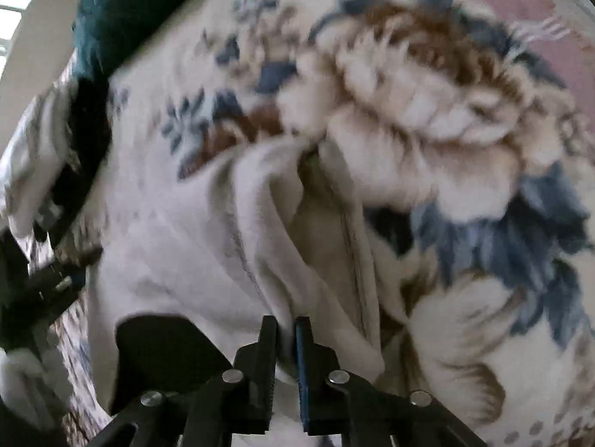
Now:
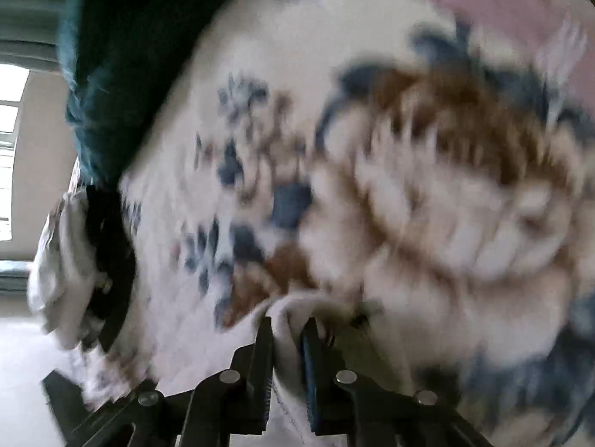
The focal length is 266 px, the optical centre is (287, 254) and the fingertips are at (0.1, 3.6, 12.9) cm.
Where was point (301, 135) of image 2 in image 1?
[297, 33]
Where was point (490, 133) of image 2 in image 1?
[453, 51]
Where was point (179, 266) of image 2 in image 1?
[155, 134]
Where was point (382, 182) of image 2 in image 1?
[357, 64]
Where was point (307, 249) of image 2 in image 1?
[281, 104]
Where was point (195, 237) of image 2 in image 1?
[178, 107]
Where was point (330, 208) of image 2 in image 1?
[309, 77]
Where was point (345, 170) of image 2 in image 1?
[328, 55]
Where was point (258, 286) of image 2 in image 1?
[229, 138]
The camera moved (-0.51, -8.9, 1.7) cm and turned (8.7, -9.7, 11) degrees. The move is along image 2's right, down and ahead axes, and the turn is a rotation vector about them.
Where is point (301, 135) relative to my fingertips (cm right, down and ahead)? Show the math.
Same point in image 1: (297, 33)
Lens distortion: too large to triangulate
Depth by eye: about 20.8 cm
Right of the camera: about 1.1 cm
Down from the camera: about -10.0 cm
From the fingertips = (right, down, depth) - fingertips = (1.1, -10.0, 20.8) - (0.1, 3.6, 12.9) = (1.0, -13.6, 7.9) cm
Would closing now pinch that exact spot? no
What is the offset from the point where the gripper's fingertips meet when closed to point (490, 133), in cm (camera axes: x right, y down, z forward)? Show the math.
Same point in image 1: (453, 51)
Lens distortion: too large to triangulate
Depth by eye: about 11.8 cm
Right of the camera: about 12.9 cm
Down from the camera: about -7.7 cm
From the fingertips = (right, down, depth) - fingertips = (12.9, -7.7, 11.8) - (0.1, 3.6, 12.9) = (12.8, -11.3, -1.1) cm
Would closing now pinch that exact spot? no
